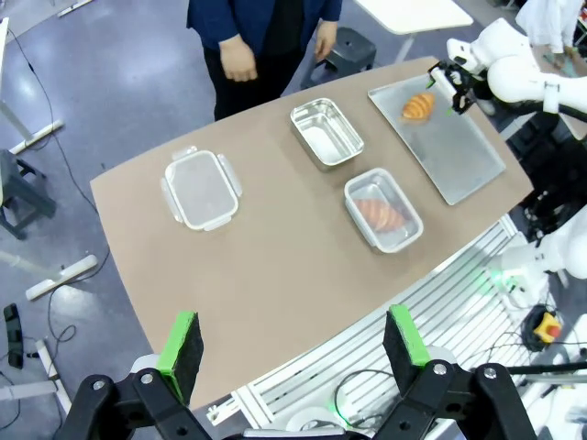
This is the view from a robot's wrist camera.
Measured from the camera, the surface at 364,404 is 762 mm away.
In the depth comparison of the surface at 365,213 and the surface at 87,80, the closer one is the surface at 365,213.
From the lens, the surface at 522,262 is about 849 mm away.
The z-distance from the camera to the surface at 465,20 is 1202 mm.
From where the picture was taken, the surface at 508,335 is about 872 mm away.
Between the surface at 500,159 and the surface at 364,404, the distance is 838 mm.
